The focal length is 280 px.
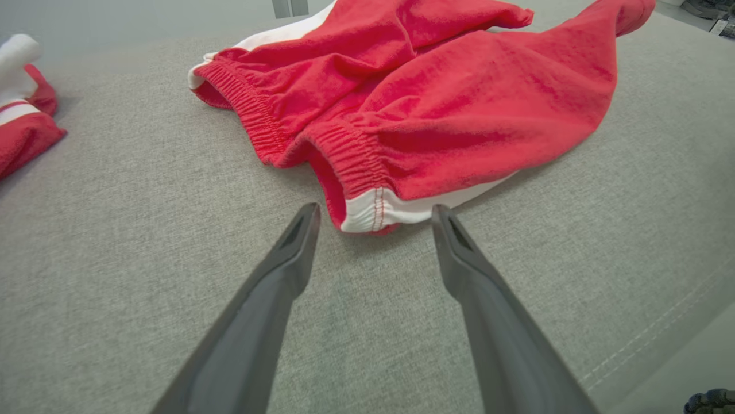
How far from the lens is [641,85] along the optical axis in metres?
0.24

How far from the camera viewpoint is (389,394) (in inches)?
4.38

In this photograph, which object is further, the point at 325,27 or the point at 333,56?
the point at 325,27

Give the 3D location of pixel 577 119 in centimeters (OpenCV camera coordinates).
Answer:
(14.5, -5.3, 18.9)

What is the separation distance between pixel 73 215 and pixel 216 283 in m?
0.10

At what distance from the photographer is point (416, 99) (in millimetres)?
177

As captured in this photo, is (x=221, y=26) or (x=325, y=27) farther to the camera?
(x=221, y=26)

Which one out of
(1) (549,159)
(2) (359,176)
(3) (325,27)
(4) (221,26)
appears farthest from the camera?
(4) (221,26)

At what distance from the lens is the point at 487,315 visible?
65 millimetres

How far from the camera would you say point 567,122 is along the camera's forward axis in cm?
18.3

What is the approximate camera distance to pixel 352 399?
0.11 m

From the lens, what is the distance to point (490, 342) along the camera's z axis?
0.201ft

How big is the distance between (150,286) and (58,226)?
7.3cm

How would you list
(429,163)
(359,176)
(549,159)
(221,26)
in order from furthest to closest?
(221,26), (549,159), (429,163), (359,176)

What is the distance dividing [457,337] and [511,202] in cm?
8.3

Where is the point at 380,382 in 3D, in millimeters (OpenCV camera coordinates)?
(6, 76, 113)

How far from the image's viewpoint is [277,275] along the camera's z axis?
0.07 metres

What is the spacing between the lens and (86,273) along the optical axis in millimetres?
129

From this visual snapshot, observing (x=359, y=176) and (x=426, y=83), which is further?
(x=426, y=83)

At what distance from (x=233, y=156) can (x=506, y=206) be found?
0.17m

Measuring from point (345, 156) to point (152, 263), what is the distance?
10.9 centimetres

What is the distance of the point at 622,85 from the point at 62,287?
0.41 meters

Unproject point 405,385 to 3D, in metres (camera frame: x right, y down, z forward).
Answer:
(0.016, 0.077, 0.113)
